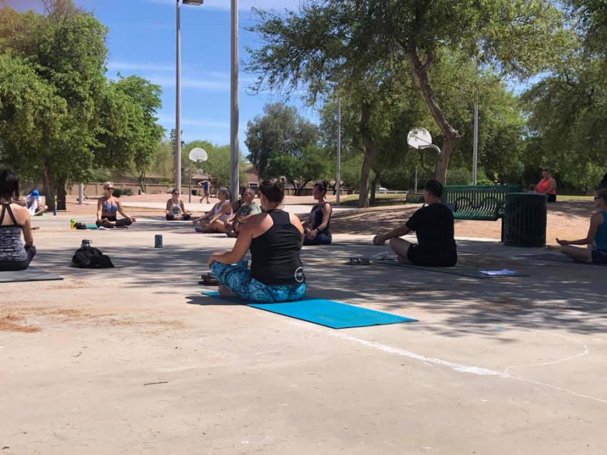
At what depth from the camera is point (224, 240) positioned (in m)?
15.9

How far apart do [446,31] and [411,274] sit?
1027 cm

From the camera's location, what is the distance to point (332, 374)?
4746 mm

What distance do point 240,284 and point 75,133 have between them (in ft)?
84.7

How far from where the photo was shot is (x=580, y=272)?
10.9 meters

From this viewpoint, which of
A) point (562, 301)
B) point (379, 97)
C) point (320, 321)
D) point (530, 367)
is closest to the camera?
point (530, 367)

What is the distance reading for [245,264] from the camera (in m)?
7.74

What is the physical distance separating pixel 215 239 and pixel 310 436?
513 inches

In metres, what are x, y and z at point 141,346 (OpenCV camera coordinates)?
(-1.28, 0.94, 5.45)

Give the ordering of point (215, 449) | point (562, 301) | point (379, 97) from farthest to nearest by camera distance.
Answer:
point (379, 97) → point (562, 301) → point (215, 449)

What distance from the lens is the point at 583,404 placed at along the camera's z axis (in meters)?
4.14

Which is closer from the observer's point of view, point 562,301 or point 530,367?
point 530,367

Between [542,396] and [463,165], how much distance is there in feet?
158

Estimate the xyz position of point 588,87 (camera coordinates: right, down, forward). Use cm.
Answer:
(1239, -609, 2991)

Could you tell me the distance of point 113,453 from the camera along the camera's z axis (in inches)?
129

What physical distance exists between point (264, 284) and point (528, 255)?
791cm

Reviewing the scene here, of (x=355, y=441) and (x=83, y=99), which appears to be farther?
(x=83, y=99)

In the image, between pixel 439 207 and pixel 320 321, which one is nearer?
pixel 320 321

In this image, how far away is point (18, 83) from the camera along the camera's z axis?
27.7 metres

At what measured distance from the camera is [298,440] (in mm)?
3502

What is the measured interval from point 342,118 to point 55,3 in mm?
15555

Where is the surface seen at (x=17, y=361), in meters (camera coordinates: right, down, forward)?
(-2.03, 0.95, 4.88)

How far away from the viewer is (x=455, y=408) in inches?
159
